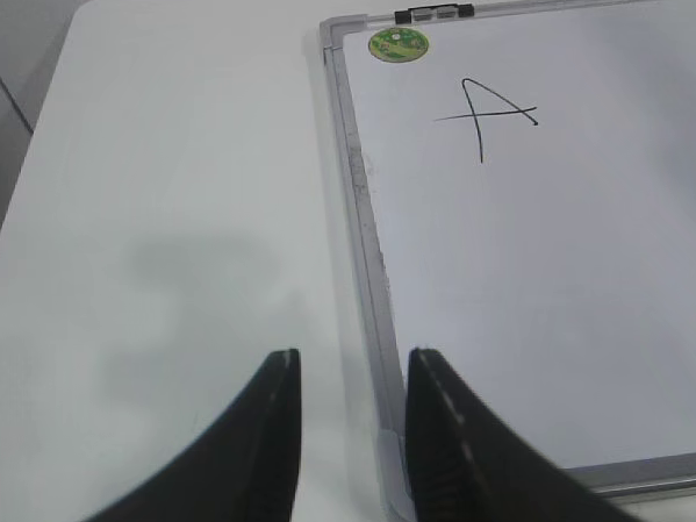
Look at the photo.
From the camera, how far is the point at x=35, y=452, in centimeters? 33.4
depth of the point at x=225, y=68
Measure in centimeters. 51.9
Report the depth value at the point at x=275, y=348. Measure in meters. 0.362
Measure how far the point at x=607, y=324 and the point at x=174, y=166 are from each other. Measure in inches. 13.1
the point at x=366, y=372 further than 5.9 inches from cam yes
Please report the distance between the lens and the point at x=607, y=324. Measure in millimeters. 357
